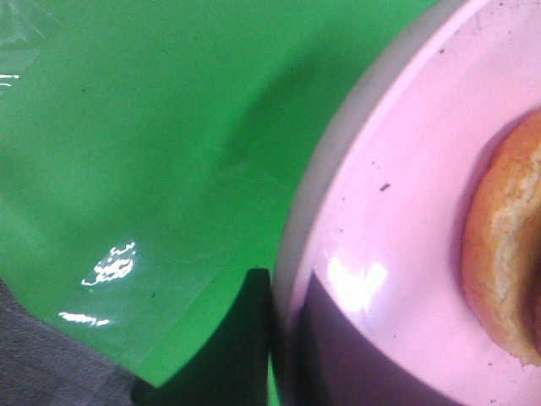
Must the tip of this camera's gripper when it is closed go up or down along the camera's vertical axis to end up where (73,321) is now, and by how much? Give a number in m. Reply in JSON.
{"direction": "down", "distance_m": 0.035}

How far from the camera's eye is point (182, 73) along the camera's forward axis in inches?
7.97

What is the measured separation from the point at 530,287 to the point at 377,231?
2.25 inches

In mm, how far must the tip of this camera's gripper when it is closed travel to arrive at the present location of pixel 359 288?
27

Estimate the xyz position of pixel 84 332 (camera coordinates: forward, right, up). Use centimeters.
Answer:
(21.2, -9.3, -7.2)

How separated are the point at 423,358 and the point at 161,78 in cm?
15.9

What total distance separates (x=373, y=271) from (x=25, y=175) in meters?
0.15

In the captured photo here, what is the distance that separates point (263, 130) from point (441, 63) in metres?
0.13

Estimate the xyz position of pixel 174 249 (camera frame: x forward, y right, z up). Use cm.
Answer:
(22.5, -5.1, -3.3)

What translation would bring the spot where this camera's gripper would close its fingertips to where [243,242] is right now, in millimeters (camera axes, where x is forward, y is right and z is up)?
(127, -16, -1)

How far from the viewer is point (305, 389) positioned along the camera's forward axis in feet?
0.21

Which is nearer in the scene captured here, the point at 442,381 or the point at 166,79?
the point at 442,381

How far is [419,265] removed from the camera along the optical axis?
138mm

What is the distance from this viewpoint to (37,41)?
0.564 ft

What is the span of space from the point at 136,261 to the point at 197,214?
0.04 m

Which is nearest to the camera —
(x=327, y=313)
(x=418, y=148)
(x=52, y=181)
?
(x=327, y=313)

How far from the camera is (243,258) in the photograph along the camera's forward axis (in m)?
0.25

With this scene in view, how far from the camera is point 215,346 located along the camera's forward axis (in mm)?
76

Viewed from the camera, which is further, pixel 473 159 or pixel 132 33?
pixel 132 33

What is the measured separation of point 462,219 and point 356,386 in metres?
0.10

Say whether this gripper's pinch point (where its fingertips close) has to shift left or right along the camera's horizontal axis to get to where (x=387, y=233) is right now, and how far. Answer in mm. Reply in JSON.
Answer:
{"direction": "right", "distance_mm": 35}

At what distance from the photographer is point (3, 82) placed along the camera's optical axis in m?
0.17

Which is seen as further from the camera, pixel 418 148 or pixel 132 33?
pixel 132 33

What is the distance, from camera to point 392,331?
13.5 centimetres

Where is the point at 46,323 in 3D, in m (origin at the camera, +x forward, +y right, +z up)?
(0.202, -0.106, -0.065)

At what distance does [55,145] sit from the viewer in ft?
0.60

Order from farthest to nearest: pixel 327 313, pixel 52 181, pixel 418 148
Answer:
pixel 52 181, pixel 418 148, pixel 327 313
